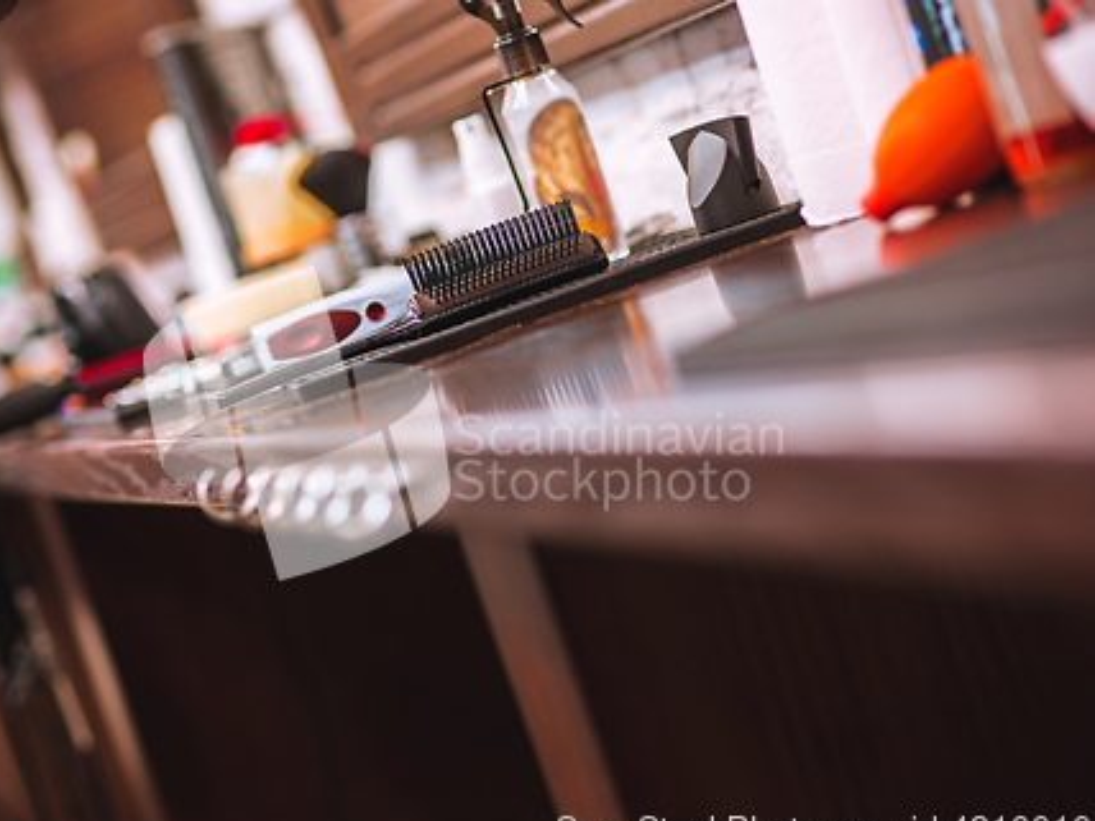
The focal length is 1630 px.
(1) does the plastic bottle at <272, 193> sit closer to the lens than the surface at <707, 42> does
Return a boolean.
Solution: false
(2) Distance of the orange round object from the lens (cm)? Leave out the unit.
Solution: 58.6
(3) how far away is the comb at <464, 285> from the camera in this shot
In cm, please. Leave out the unit.
Solution: 74.0
